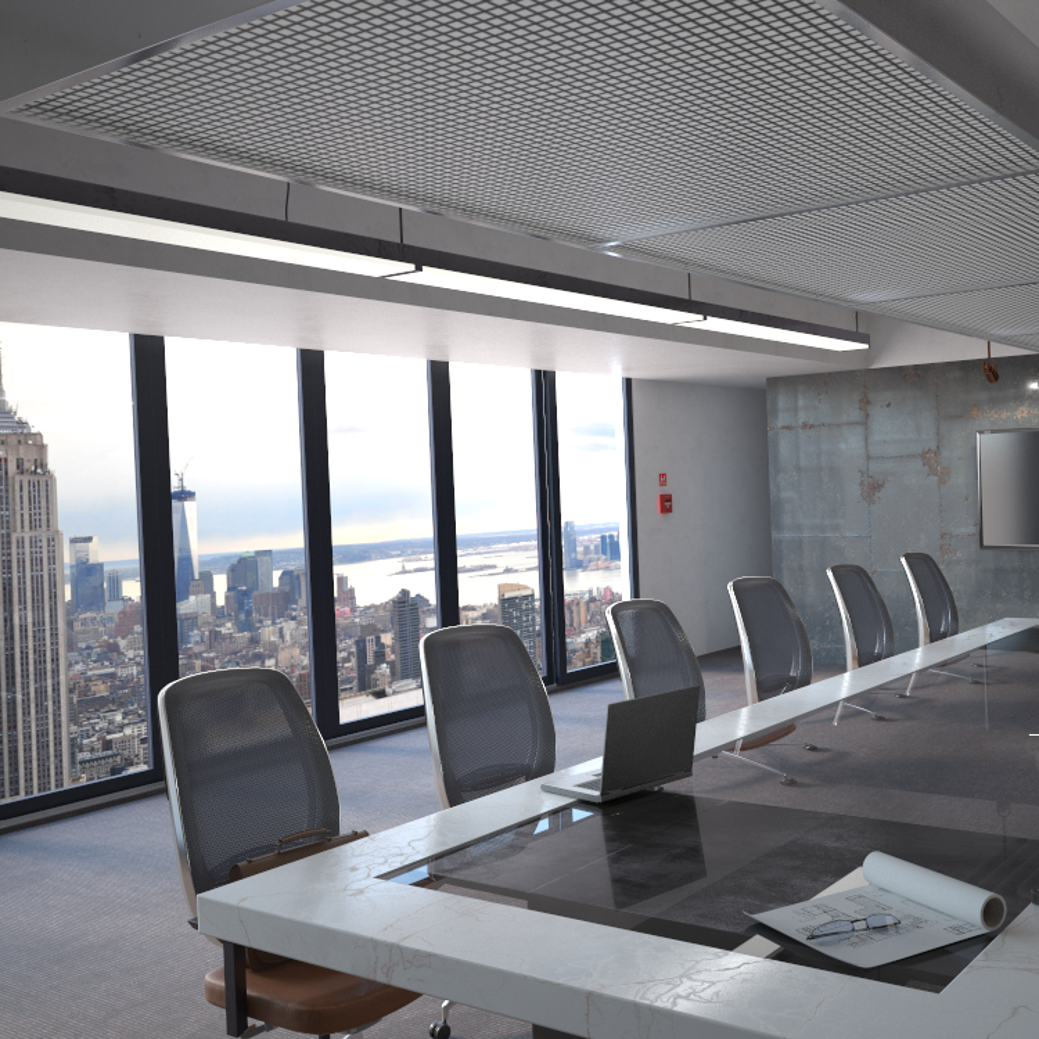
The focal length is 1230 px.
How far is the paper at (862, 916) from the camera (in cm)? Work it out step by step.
Edge pixels: (749, 916), (1006, 908)
True size ≈ 50.5 cm
Size in the image = √((1006 - 749)² + (916 - 908)²) = 257 px
Depth = focal length × true size / size in the image = 1230 × 50.5 / 257 = 241.7 cm
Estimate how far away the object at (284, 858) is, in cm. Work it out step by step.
Edge pixels: (338, 835), (255, 971)
True size ≈ 40.8 cm
Size in the image = √((338 - 255)² + (971 - 835)²) = 159 px
Depth = focal length × true size / size in the image = 1230 × 40.8 / 159 = 315.6 cm
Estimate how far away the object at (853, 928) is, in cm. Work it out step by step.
Edge pixels: (807, 937), (898, 918)
True size ≈ 17.7 cm
Size in the image = √((898 - 807)² + (937 - 918)²) = 93 px
Depth = focal length × true size / size in the image = 1230 × 17.7 / 93 = 234.1 cm
